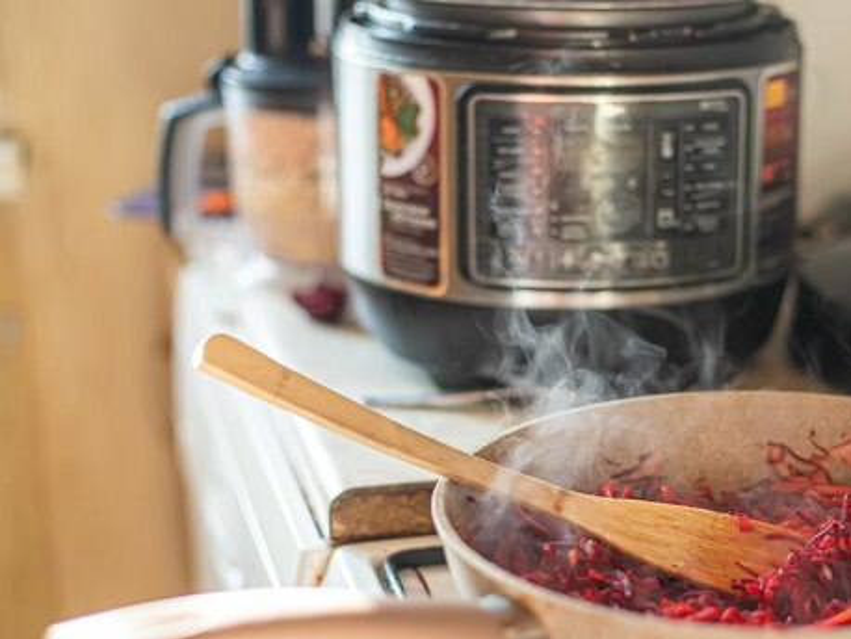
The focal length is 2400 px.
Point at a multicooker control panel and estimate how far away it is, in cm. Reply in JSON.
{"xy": [606, 190], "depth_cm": 134.4}
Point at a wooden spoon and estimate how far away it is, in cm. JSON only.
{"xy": [606, 519], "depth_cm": 112.0}
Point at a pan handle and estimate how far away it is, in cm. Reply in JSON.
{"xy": [270, 632], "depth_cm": 91.9}
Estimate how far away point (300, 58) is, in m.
1.716
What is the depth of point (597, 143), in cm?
133.3
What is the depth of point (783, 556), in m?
1.120
